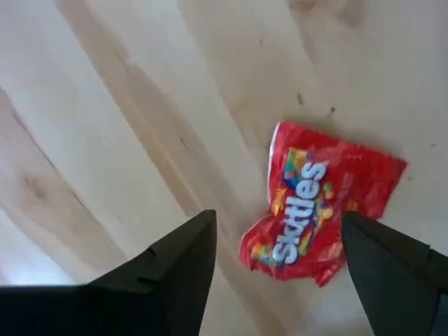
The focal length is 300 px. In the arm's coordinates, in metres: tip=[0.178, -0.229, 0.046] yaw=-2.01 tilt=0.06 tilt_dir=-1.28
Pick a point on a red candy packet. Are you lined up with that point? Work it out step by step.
Red candy packet: pixel (319, 207)
Going straight down, the gripper lands at: (269, 182)
Error right in the picture ≈ 0.024 m
Error up in the picture ≈ -0.011 m
Picture right, in the arm's axes = (cos(yaw), sin(yaw)) = (cos(-2.01), sin(-2.01)) = (-0.425, -0.905)
Picture up, in the arm's axes = (-sin(yaw), cos(yaw)) = (0.905, -0.425)
Move = error right × picture right + error up × picture up = 0.024 × (-0.425, -0.905) + (-0.011) × (0.905, -0.425) = (-0.020, -0.017) m
Target = tip + move = (0.178, -0.229) + (-0.020, -0.017) = (0.158, -0.246) m
Length of the move = √((-0.020)² + (-0.017)²) = 0.026 m
Lined up (within 0.02 m)? 0.026 ≥ 0.02, so no
